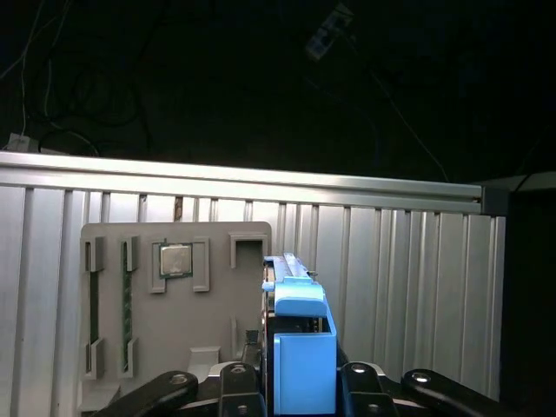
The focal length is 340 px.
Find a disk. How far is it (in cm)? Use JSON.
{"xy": [302, 347], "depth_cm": 11.1}
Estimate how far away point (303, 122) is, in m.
1.269
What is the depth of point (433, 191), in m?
0.429
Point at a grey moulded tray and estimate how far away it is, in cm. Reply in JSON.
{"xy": [173, 347], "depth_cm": 37.8}
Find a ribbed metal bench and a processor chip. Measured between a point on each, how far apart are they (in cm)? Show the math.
Ribbed metal bench: pixel (391, 261), depth: about 42.3 cm
Processor chip: pixel (175, 259), depth: about 37.1 cm
Difference across the image: about 25.1 cm
Depth difference = 42.3 - 37.1 = 5.2 cm
Straight-line distance = sqrt(difference across the image^2 + depth difference^2) = sqrt(25.1^2 + 5.2^2) = 25.6 cm
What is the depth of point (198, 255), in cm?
37.5
